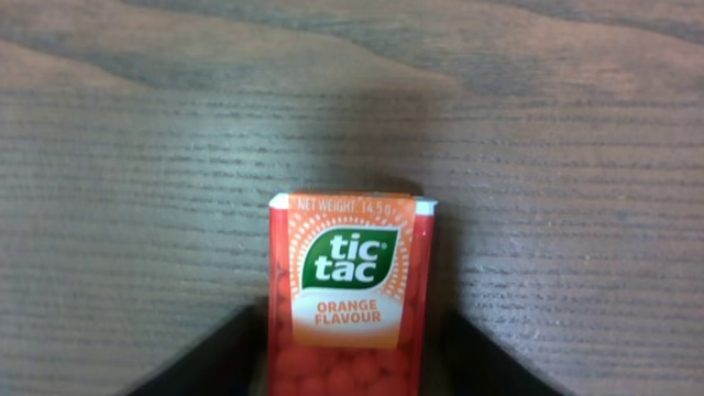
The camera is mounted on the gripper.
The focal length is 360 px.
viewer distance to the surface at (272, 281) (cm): 8.2
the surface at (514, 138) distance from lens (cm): 9.7
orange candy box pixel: (352, 290)
